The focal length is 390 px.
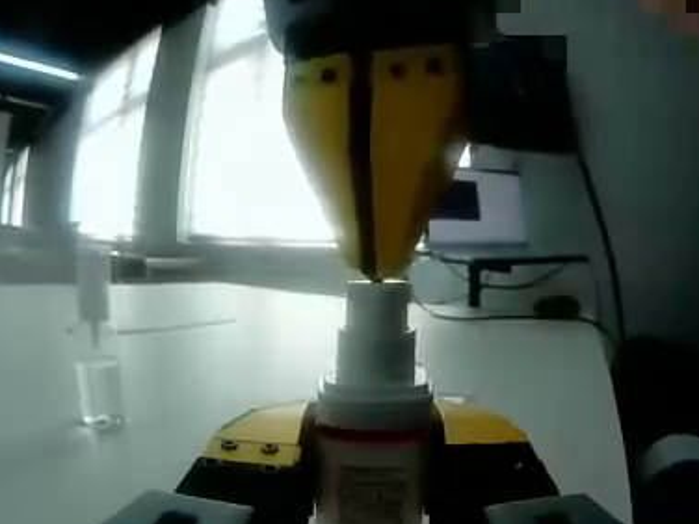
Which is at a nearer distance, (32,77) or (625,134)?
(625,134)

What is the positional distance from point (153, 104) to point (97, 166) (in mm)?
999

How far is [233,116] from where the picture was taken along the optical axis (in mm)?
2048

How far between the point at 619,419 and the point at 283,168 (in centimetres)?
177.4

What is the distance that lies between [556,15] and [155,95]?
2.668 meters

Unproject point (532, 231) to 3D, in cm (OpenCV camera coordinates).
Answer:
(58.2, -9.1, 116.0)

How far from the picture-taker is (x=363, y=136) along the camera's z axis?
8.8cm

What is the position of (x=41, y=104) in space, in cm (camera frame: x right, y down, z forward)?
(-406.4, -196.6, 370.5)

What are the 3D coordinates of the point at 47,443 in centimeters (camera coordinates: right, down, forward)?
(-18.1, 11.3, 16.7)

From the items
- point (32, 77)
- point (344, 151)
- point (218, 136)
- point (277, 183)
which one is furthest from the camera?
point (32, 77)

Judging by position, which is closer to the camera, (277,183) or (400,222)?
(400,222)

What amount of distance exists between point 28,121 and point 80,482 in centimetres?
581.6

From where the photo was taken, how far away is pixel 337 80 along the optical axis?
8.6cm

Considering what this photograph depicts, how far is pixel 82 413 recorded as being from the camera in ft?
0.728

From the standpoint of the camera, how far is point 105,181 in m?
2.863

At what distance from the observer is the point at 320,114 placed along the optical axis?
0.088m

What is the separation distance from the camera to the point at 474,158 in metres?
1.243

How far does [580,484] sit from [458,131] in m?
0.194

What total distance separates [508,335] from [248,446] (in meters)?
0.581

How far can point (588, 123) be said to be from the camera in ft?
3.461

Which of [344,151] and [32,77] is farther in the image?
[32,77]

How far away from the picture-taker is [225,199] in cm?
204.5

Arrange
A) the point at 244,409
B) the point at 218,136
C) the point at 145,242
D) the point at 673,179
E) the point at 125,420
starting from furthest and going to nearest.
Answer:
the point at 145,242
the point at 218,136
the point at 673,179
the point at 244,409
the point at 125,420
